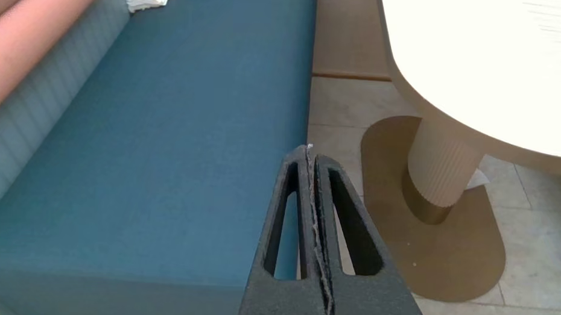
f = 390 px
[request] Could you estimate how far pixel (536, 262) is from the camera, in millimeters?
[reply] 1079
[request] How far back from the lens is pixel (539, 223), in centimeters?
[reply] 116.7
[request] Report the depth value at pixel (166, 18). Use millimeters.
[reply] 992
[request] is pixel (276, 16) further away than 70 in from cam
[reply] No.
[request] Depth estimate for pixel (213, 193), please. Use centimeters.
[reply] 59.3
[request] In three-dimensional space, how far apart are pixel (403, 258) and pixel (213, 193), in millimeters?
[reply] 676
